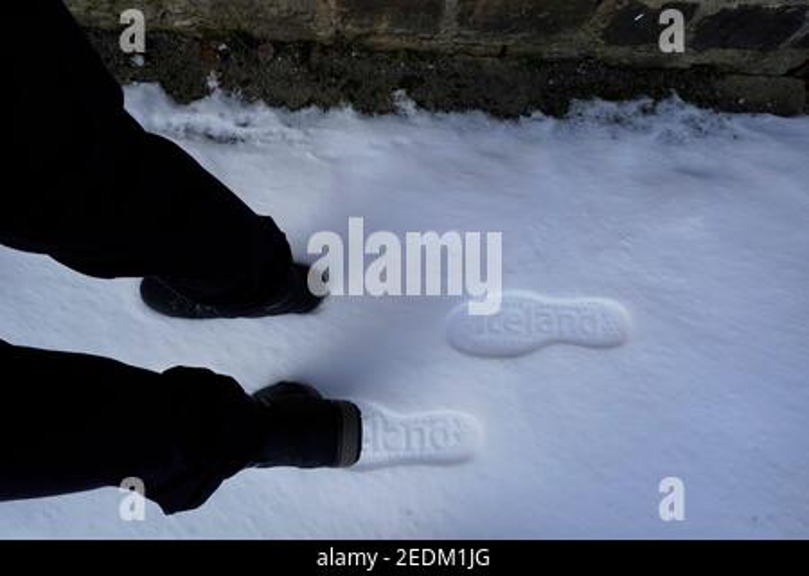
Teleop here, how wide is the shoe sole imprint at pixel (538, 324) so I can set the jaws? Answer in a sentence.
It measures about 0.3 feet.
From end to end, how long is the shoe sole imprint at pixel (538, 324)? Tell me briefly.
Maybe 1.0 feet.
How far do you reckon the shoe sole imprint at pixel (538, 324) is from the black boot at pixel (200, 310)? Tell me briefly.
~1.8 feet
